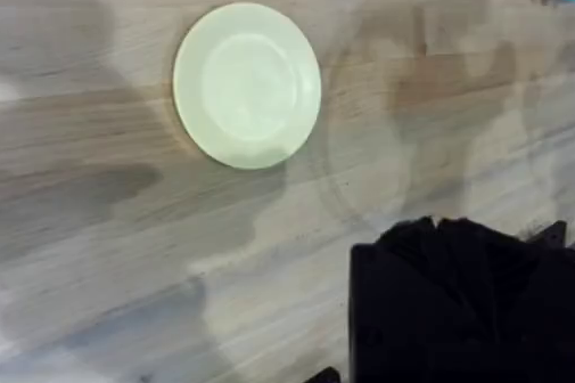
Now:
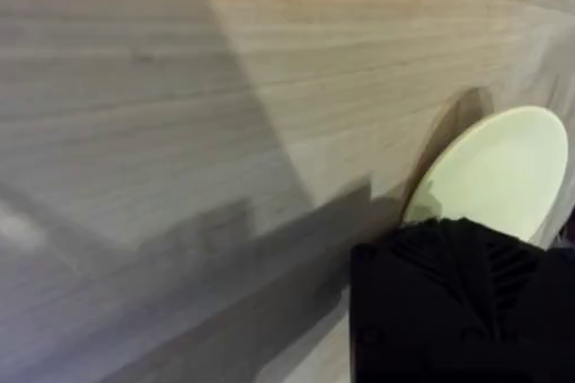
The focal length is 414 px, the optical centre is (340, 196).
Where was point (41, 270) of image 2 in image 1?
out of view
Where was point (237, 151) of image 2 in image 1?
out of view
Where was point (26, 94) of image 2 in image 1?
out of view
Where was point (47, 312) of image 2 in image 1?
out of view
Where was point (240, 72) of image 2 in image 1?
out of view
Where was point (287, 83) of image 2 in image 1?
out of view
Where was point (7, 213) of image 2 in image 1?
out of view
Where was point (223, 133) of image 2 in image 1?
out of view
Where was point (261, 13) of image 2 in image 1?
out of view
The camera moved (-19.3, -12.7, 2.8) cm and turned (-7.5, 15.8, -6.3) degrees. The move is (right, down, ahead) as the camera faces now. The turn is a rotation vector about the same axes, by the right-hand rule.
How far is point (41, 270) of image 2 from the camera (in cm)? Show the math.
Same point in image 1: out of view, so can't triangulate
Estimated depth ≈ 7.5 cm
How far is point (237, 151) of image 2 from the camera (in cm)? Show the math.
Same point in image 1: out of view, so can't triangulate
Estimated depth ≈ 10.1 cm
